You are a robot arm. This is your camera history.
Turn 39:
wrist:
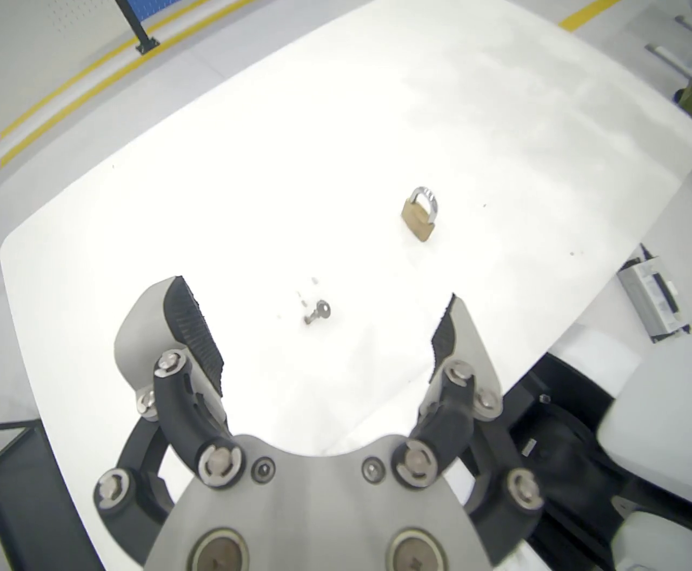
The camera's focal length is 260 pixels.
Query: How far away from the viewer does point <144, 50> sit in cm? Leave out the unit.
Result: 143.2
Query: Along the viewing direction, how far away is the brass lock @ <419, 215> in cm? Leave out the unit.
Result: 28.0
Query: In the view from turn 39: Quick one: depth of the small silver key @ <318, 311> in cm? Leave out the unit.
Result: 29.0
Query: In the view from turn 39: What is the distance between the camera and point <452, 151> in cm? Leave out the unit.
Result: 34.0
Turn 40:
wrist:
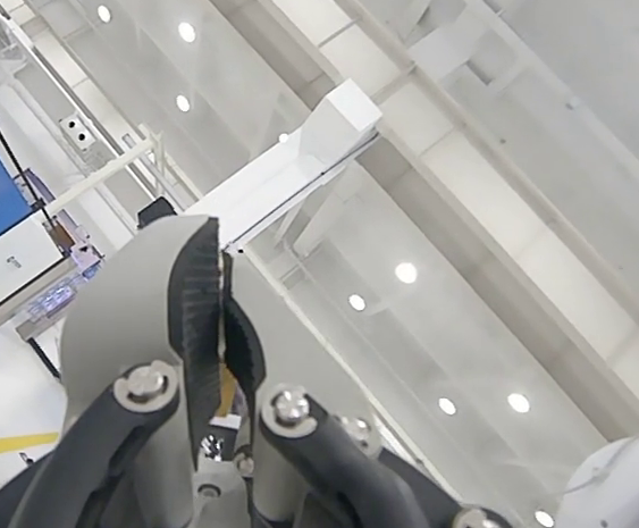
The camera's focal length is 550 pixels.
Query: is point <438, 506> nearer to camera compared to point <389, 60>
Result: yes
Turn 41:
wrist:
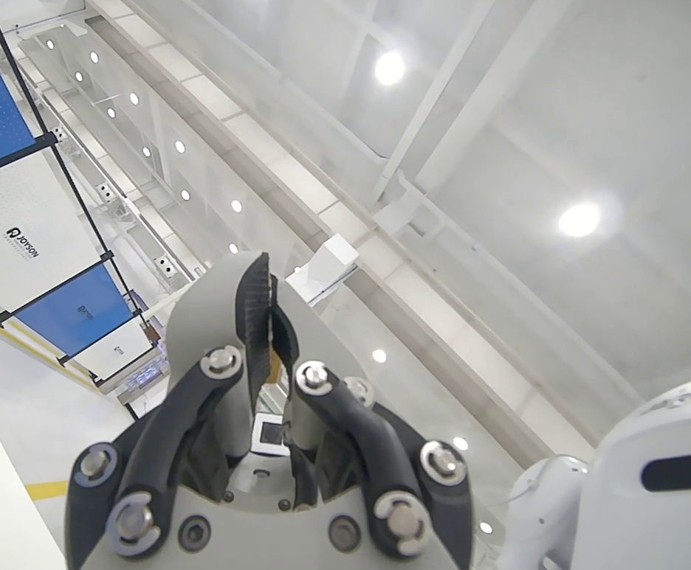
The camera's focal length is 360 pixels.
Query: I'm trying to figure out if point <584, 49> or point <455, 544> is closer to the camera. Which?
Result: point <455, 544>
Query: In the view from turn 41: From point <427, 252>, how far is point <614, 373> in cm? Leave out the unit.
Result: 263.8
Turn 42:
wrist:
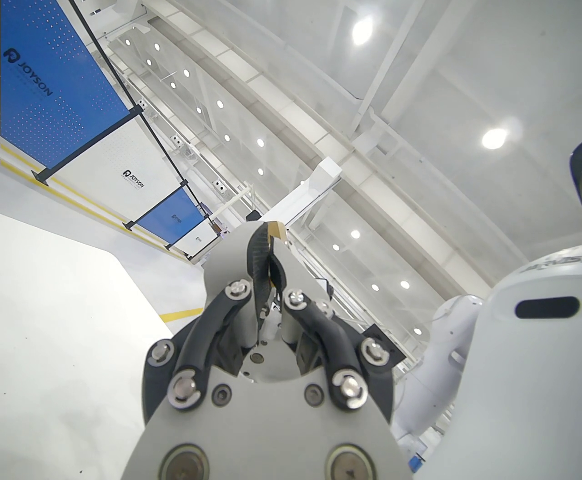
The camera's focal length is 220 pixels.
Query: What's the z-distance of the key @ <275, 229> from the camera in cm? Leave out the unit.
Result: 15.5
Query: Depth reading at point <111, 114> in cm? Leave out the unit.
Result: 178.1
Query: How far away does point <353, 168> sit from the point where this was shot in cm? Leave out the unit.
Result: 531.7
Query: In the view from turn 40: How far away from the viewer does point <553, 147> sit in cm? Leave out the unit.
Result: 558.7
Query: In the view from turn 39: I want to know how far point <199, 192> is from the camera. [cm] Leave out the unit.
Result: 34.9
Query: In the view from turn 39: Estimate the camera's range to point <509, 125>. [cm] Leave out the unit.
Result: 34.7
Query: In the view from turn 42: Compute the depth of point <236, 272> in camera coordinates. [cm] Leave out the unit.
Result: 10.9
